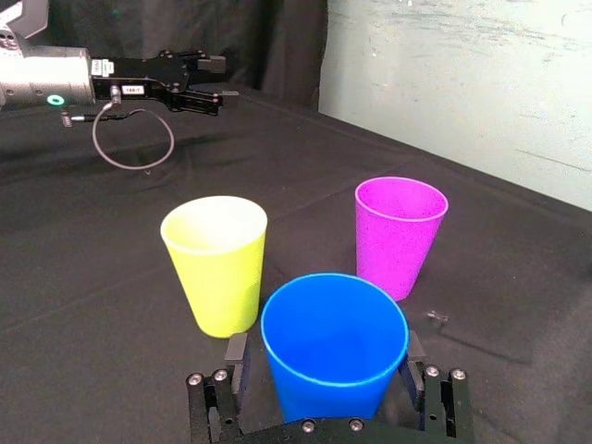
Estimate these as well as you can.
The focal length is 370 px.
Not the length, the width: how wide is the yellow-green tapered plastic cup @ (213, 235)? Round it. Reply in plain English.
To grasp the yellow-green tapered plastic cup @ (213, 235), the gripper must open about 5cm.
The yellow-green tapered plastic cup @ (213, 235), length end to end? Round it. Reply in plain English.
A ruler laid along the yellow-green tapered plastic cup @ (213, 235) would read about 9cm.
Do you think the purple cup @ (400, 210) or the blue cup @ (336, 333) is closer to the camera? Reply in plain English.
Of the blue cup @ (336, 333) and the purple cup @ (400, 210), the one nearer the lens is the blue cup.
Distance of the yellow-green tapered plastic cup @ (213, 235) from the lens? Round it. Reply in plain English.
In this image, the depth of the yellow-green tapered plastic cup @ (213, 235) is roughly 25cm.
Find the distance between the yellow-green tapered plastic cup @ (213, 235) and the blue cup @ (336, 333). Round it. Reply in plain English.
A straight line from the yellow-green tapered plastic cup @ (213, 235) to the blue cup @ (336, 333) would be 11cm long.
